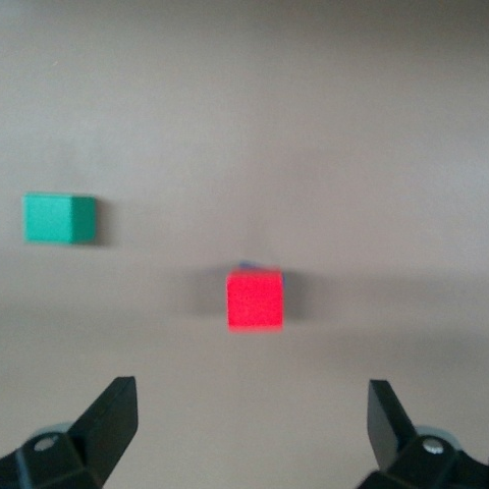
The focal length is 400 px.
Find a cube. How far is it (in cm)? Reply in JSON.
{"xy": [57, 218], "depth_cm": 38.6}
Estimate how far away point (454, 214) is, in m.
0.435
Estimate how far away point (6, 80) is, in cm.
41.9
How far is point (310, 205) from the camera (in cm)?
43.4
